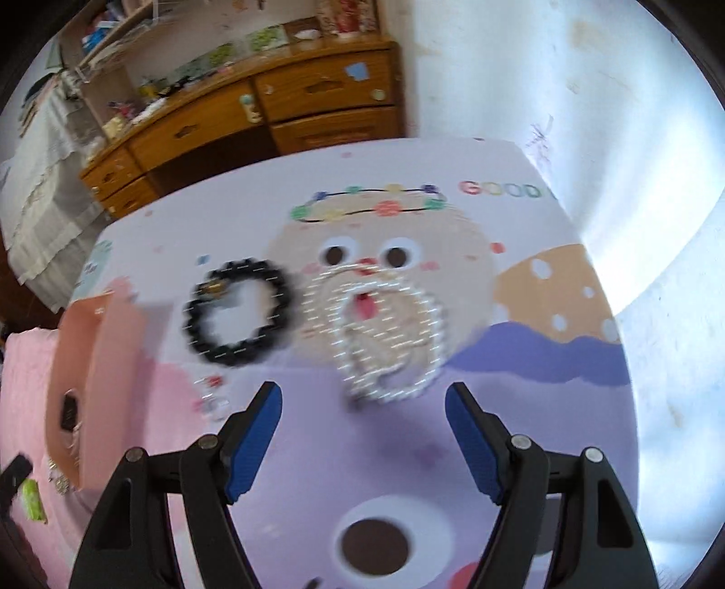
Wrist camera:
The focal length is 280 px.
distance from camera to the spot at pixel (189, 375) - 0.173m
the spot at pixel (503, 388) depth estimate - 0.143m
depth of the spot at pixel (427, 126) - 0.329m
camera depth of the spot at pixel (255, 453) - 0.080m
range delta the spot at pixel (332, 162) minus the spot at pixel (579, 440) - 0.142m
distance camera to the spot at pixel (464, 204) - 0.210m
